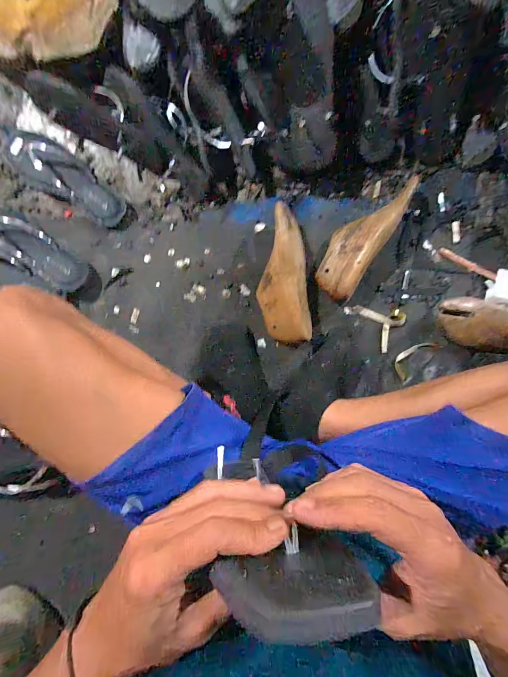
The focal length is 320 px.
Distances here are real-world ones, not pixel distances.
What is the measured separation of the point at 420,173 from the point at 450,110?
9.4 cm

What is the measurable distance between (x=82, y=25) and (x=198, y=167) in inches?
9.98

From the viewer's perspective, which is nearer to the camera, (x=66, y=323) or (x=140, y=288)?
(x=66, y=323)

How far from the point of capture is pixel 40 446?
1.136 ft

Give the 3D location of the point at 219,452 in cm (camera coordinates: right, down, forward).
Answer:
(-3.3, 11.1, 31.4)

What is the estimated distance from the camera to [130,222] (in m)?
0.583

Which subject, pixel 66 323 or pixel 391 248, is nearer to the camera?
pixel 66 323

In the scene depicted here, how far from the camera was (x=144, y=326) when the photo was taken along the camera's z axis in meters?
0.588

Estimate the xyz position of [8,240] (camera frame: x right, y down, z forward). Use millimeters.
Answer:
(-419, -167, 546)

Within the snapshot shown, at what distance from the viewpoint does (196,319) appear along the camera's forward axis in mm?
594

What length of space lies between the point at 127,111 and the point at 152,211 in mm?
159

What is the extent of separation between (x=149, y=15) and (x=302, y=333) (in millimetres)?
530

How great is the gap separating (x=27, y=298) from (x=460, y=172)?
2.182 feet

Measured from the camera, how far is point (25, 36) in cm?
48.9

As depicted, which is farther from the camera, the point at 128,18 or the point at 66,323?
the point at 128,18

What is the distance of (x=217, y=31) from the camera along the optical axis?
0.450 meters

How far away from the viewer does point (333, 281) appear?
0.558 m

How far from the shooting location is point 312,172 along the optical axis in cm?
57.5

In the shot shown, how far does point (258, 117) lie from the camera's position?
0.518 m

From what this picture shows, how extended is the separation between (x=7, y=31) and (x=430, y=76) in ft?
2.152

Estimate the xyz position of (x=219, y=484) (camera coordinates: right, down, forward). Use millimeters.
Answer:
(-24, 103, 230)
